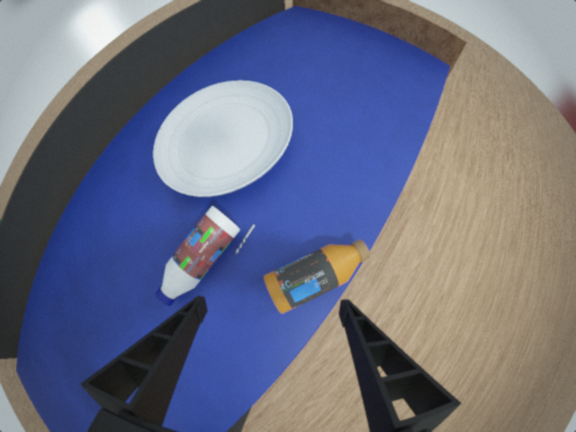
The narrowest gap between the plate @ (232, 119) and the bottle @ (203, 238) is 1.7 cm.
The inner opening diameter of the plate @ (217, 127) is 25.7 cm.
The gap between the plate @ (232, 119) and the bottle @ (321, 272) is 12.8 cm.
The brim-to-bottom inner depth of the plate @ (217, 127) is 3.0 cm.
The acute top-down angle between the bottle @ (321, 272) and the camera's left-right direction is 25 degrees.
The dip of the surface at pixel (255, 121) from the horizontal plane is 0 degrees.
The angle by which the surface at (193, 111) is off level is 25 degrees.
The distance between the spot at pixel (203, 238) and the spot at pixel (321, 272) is 15.6 cm.
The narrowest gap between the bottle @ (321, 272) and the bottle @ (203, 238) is 6.8 cm.
